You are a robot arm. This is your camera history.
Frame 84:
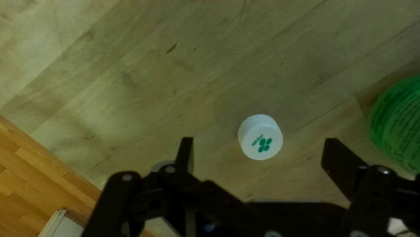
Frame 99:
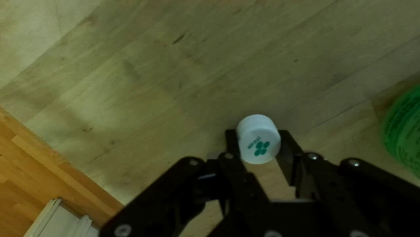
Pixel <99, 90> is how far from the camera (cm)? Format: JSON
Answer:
{"result_cm": 15.2}
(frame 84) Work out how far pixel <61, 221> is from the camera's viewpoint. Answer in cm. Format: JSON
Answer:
{"result_cm": 134.5}
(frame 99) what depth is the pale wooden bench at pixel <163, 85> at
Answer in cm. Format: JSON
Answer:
{"result_cm": 15.2}
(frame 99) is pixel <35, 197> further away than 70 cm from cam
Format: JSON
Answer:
{"result": true}
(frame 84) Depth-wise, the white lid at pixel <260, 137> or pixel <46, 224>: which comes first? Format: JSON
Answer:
{"result": "white lid at pixel <260, 137>"}
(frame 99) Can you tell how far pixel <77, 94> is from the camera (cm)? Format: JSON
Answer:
{"result_cm": 15.3}
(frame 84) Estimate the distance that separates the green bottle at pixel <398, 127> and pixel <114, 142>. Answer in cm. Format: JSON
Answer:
{"result_cm": 18.9}
